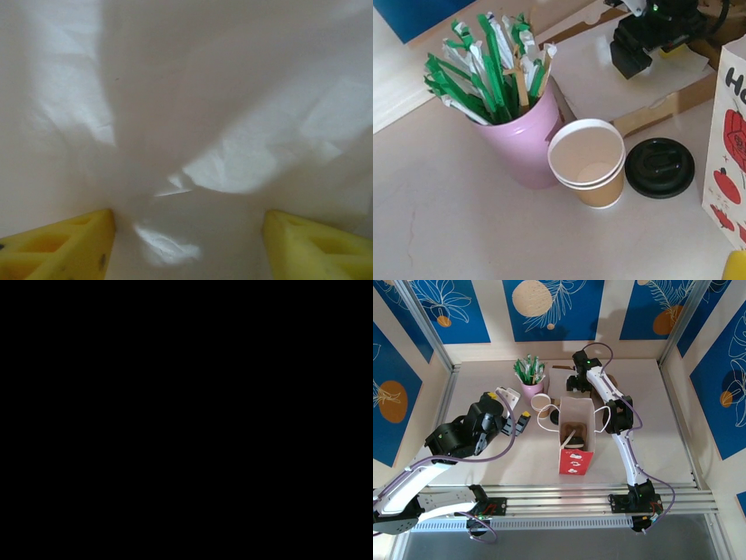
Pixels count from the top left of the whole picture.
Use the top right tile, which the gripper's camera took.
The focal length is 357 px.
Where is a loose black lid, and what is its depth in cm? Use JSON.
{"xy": [659, 168], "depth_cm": 45.7}
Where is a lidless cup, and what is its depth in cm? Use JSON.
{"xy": [587, 164], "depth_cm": 40.8}
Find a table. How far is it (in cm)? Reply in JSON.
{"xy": [430, 229], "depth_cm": 53.8}
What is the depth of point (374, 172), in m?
0.642
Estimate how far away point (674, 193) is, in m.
0.446
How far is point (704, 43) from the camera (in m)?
0.521
